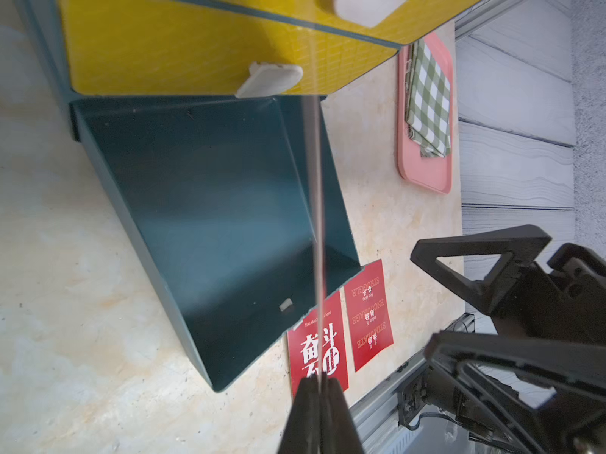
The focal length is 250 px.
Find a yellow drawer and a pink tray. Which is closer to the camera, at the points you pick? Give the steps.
Yellow drawer: at (142, 46), depth ~ 9.5 cm
Pink tray: at (427, 172), depth ~ 53.4 cm
Depths: 9.5 < 53.4
Closer to the camera: yellow drawer
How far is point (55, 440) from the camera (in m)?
0.17
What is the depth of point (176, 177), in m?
0.22
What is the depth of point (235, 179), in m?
0.25
